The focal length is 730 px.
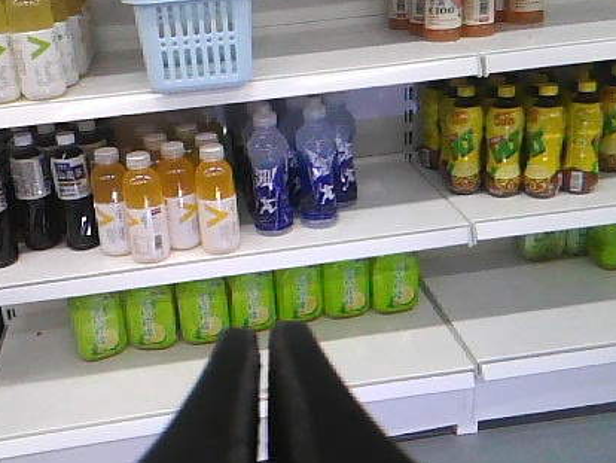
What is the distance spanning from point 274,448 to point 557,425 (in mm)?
1466

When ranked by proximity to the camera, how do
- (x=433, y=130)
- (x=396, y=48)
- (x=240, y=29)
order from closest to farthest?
(x=240, y=29) < (x=396, y=48) < (x=433, y=130)

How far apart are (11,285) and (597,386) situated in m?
1.082

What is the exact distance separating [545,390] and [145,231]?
805 mm

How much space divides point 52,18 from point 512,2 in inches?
32.18

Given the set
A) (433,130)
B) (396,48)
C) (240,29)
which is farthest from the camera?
(433,130)

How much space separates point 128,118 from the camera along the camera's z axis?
1.316 meters

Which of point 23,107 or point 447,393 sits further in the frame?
point 447,393

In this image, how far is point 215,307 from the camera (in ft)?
4.685

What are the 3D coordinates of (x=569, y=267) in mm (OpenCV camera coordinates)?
(566, 76, 1649)

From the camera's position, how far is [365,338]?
145.7 cm

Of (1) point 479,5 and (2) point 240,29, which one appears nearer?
(2) point 240,29

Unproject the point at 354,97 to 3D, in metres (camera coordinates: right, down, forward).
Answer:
(0.099, -0.280, 1.532)

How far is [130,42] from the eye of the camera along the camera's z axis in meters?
1.392

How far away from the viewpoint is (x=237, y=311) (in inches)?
57.55

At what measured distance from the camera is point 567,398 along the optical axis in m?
1.451

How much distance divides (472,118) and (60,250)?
2.554 ft

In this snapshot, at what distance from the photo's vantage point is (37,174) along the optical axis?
48.70 inches

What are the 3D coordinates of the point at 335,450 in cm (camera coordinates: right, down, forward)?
(0.3, 2.4, 8.1)

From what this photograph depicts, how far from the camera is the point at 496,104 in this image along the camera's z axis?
1331 mm

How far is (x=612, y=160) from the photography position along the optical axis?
4.793 ft

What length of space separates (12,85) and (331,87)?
1.580 ft

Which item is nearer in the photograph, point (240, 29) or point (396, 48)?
point (240, 29)
